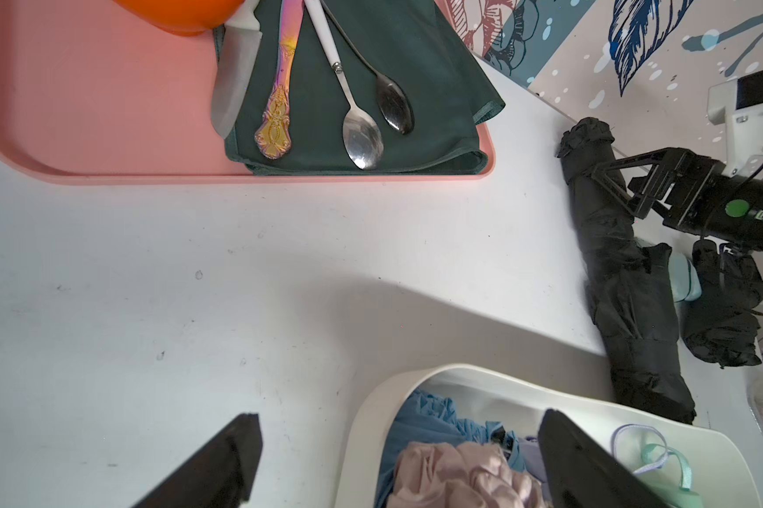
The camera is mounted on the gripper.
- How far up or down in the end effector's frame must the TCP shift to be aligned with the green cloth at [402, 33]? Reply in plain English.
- It's 145mm up.
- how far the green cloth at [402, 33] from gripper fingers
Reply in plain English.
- The fingertips are 347mm from the green cloth.
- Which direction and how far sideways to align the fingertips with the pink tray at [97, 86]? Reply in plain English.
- Around 199mm left.
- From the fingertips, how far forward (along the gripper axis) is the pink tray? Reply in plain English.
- I'd say 157mm.
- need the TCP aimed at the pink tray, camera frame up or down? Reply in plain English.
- Camera frame says up.
